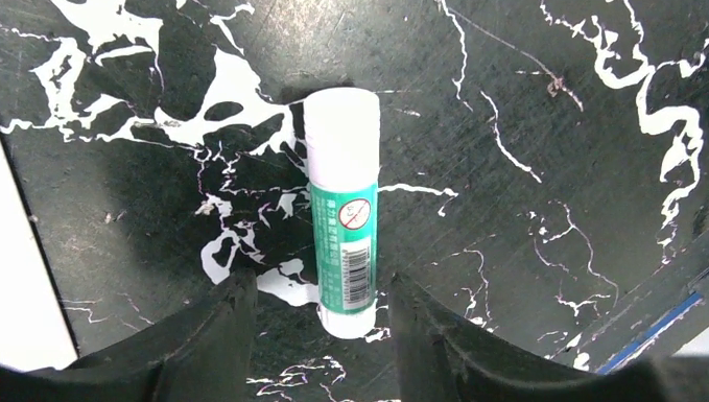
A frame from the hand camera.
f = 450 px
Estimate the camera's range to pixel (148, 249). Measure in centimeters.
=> roughly 12.8 cm
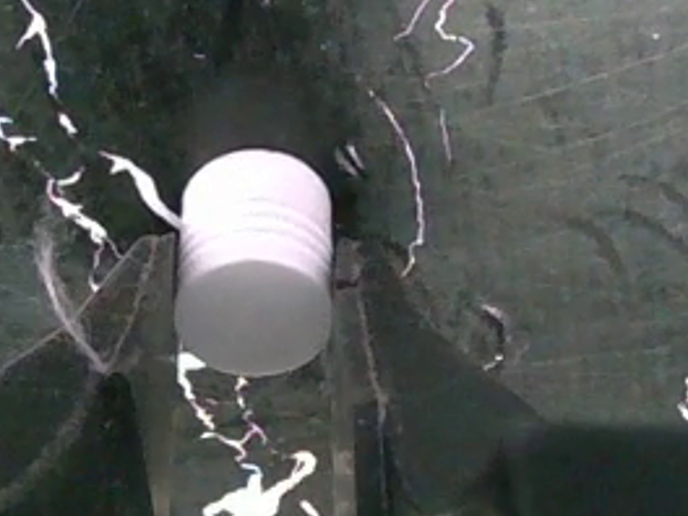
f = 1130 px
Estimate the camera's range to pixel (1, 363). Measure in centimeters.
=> roughly 16.6 cm
